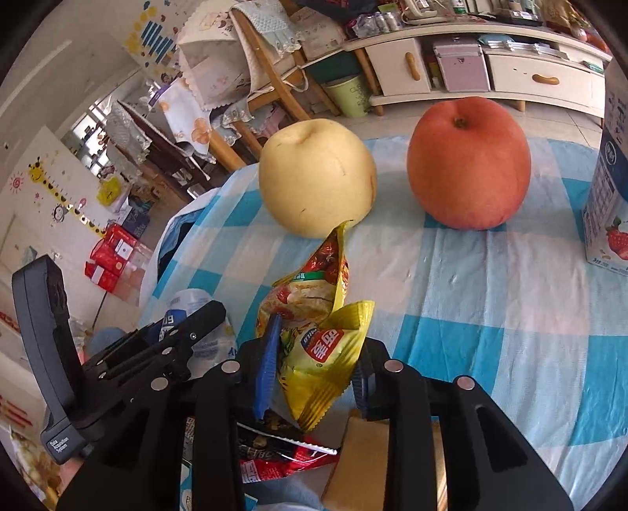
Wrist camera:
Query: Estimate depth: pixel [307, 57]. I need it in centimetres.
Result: I'd estimate 101.1cm.
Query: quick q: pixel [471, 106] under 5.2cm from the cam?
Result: No.
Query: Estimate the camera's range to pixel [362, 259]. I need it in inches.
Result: Its depth is about 6.0in.
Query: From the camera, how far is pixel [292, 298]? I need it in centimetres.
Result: Somewhere near 11.1cm.
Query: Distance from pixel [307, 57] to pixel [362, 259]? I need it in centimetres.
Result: The distance is about 142.9cm.
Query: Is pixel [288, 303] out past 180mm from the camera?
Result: No.
